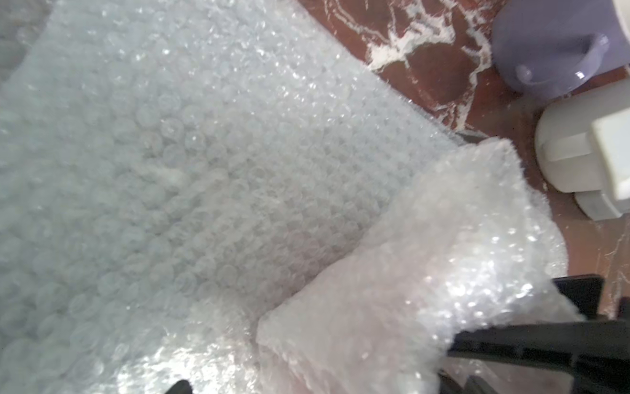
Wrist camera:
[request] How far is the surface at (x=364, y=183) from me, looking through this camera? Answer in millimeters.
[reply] Approx. 198mm
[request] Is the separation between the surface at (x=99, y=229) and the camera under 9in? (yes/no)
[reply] Yes
